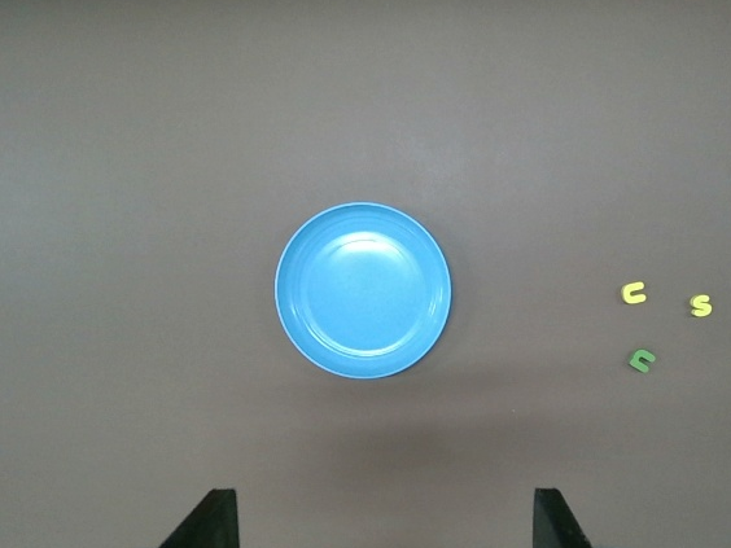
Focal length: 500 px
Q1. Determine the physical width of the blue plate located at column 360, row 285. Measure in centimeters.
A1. 19.7 centimeters

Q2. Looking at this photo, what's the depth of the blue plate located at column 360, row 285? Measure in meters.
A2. 0.579 meters

